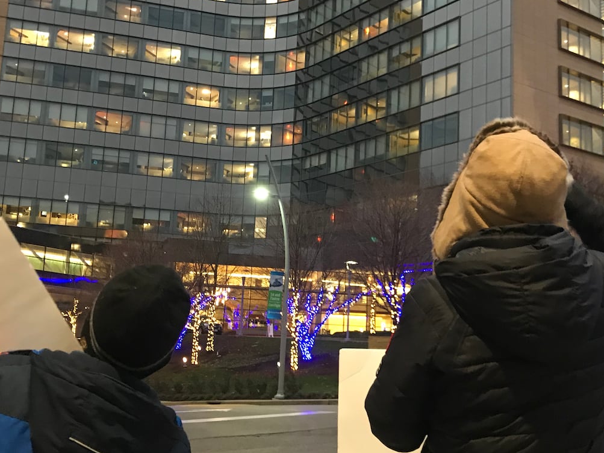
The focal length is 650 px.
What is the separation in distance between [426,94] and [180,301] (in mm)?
52696

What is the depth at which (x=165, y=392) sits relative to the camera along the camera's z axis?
69.9ft

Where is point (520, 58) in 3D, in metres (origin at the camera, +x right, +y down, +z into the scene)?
(15.57, -11.94, 45.74)

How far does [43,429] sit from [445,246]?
1.19 m

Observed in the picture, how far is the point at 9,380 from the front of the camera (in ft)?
5.14

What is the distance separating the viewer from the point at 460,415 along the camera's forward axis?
5.81 feet

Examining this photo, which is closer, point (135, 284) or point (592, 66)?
point (135, 284)

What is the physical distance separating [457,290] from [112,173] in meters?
67.0

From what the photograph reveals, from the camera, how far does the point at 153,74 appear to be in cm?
6815

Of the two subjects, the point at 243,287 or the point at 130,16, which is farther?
the point at 130,16

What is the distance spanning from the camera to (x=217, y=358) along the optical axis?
35838 mm

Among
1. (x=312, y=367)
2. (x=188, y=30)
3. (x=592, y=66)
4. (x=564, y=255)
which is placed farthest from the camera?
(x=188, y=30)

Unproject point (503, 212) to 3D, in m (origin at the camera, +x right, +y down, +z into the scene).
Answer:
(0.56, -0.04, 1.80)

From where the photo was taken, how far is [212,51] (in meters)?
70.5

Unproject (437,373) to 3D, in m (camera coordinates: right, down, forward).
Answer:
(0.37, 0.40, 1.79)

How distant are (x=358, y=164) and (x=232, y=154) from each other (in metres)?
16.8

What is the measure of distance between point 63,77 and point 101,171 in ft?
33.7

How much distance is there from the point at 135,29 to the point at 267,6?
46.6 feet

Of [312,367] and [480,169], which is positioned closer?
[480,169]

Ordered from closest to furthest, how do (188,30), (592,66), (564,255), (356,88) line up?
(564,255)
(592,66)
(356,88)
(188,30)

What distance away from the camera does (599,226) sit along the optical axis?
7.04ft

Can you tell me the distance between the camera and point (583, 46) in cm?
4955

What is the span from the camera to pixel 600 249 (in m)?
2.17
